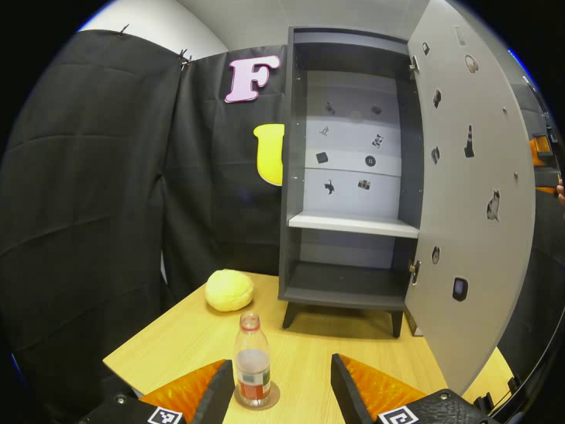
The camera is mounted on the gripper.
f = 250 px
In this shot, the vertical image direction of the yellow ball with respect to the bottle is up.
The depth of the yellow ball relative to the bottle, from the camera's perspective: farther.
